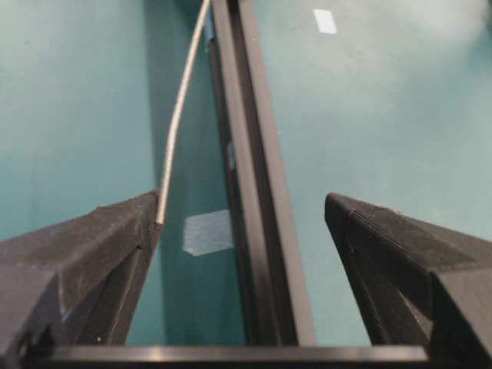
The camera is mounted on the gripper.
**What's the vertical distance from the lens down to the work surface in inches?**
7.7 inches.

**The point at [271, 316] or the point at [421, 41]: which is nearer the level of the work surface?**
The point at [421, 41].

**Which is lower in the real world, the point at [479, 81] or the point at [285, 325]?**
The point at [479, 81].

